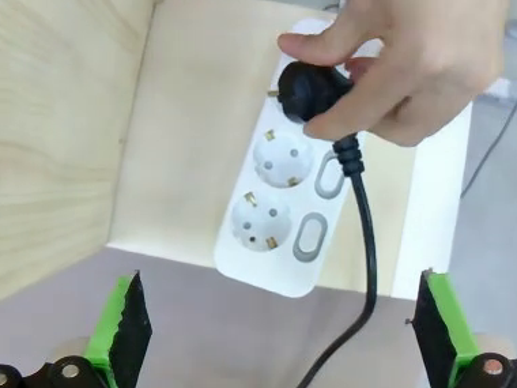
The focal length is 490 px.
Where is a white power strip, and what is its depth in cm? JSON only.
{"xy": [285, 207], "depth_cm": 30.6}
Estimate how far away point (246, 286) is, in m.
0.392
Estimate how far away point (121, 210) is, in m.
0.339
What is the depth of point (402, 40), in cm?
18.9
